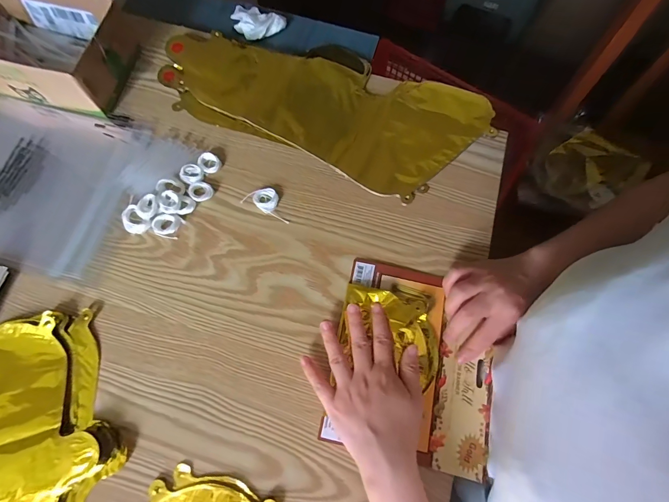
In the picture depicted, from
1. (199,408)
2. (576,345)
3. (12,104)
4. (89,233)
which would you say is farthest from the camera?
(12,104)

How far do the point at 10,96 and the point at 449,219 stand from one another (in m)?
0.60

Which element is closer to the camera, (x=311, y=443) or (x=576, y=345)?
(x=576, y=345)

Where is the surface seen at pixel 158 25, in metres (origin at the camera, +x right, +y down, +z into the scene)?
(-0.263, -0.337, 0.509)

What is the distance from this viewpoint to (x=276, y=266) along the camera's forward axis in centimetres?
39.6

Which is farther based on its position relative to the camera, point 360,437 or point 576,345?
point 360,437

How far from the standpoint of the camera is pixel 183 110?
462 mm

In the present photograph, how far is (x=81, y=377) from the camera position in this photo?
1.167 ft

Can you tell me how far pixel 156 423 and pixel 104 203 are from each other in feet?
0.87

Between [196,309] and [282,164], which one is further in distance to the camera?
[282,164]

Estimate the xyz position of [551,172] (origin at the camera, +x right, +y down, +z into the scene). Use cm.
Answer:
(47.8, -17.3, 75.1)

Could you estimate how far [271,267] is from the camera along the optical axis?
396 millimetres

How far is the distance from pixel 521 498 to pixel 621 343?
0.11 meters

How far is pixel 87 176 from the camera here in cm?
42.8

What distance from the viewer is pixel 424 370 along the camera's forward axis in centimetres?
36.5

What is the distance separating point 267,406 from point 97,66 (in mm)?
447

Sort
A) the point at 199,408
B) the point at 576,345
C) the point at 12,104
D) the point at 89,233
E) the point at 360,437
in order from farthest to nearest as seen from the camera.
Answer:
the point at 12,104, the point at 89,233, the point at 199,408, the point at 360,437, the point at 576,345

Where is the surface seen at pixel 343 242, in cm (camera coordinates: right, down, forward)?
(1.1, -1.1, 40.9)

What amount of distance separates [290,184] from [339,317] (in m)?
0.18

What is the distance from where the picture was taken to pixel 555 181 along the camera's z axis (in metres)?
0.74

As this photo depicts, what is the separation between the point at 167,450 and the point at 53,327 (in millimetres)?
177

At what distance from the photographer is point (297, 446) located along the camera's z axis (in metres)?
0.34

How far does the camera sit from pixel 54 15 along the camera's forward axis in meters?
0.46
